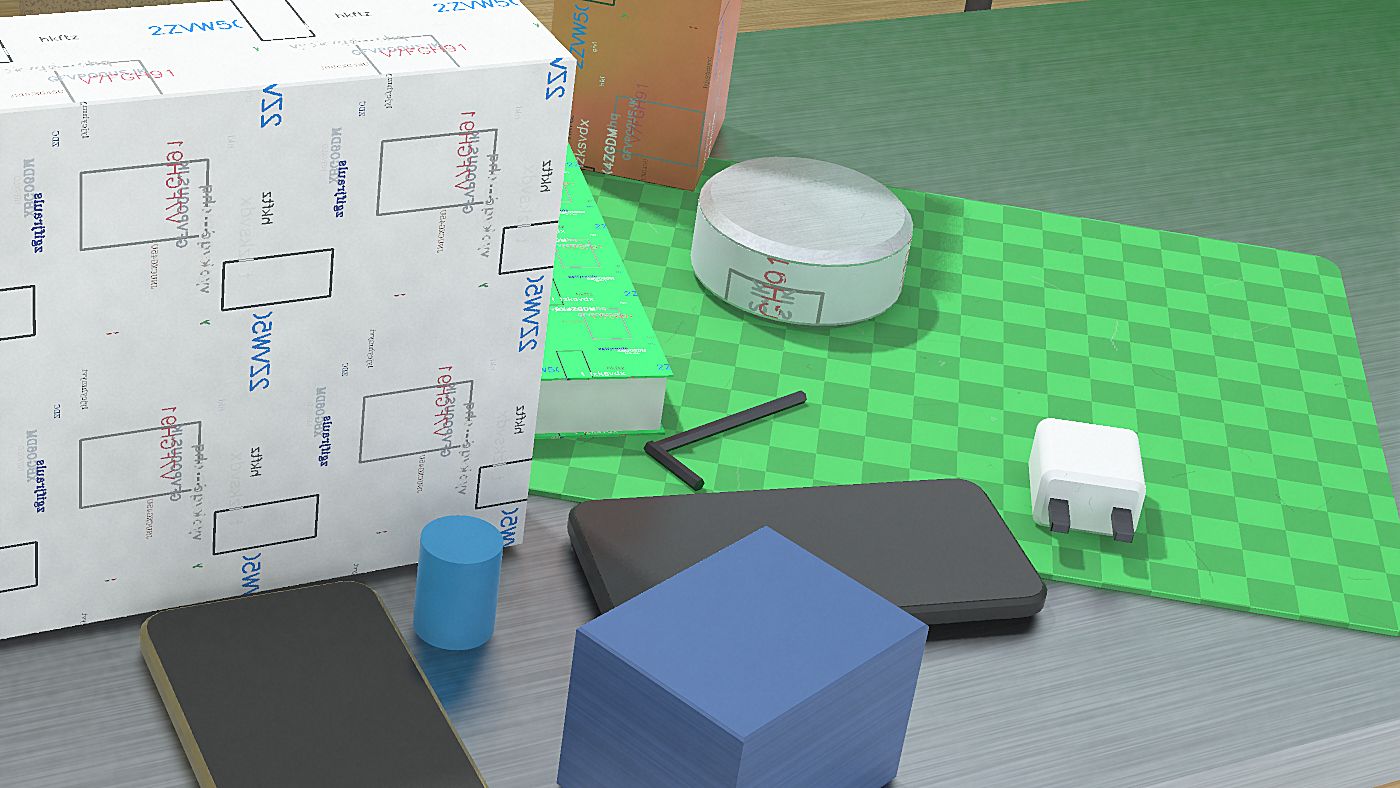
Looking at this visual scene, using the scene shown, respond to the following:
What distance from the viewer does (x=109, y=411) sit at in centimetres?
74.5

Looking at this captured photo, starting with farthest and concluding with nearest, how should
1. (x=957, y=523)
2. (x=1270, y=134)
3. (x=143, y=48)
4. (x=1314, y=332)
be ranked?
(x=1270, y=134)
(x=1314, y=332)
(x=957, y=523)
(x=143, y=48)

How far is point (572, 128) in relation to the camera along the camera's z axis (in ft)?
3.515

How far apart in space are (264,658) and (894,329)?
32.7 cm

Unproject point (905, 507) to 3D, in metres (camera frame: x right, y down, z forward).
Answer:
(0.071, 0.039, 0.880)

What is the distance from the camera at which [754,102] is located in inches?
45.82

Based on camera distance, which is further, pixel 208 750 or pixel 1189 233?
pixel 1189 233

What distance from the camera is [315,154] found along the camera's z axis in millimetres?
731

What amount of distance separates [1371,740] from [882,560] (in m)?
0.167

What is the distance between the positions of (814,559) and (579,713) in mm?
86

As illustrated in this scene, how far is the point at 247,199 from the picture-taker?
728mm

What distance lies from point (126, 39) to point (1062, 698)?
0.353 m

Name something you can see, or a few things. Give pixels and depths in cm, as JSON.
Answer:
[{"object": "cylinder", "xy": [457, 582], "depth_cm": 78.4}, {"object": "plug", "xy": [1086, 478], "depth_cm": 88.3}]

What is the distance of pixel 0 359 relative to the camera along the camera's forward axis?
28.31 inches

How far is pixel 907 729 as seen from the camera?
79.3 centimetres

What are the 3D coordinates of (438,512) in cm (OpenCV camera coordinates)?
(-8.4, 3.8, 82.2)

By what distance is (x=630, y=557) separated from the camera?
32.85 inches

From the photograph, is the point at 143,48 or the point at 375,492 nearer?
the point at 143,48
